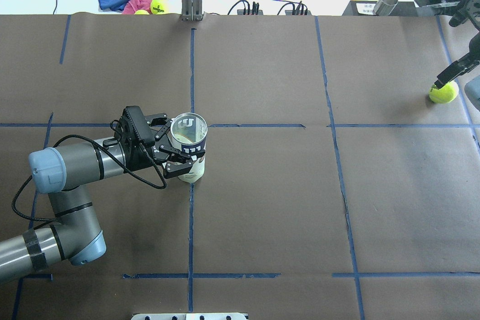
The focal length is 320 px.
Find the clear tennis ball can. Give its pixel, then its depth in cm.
(188, 131), 73.0 cm
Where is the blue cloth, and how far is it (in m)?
(117, 5), 1.170 m
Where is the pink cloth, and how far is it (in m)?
(132, 6), 1.158 m
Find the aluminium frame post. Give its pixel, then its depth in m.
(191, 10), 0.990 m
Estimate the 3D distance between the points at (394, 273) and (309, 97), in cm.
51.2
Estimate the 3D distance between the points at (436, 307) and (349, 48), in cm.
74.3
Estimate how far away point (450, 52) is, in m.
0.99
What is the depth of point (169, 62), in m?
0.97
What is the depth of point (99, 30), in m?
1.02
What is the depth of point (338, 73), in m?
0.97
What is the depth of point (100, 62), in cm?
97.4
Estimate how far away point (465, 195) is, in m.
0.83
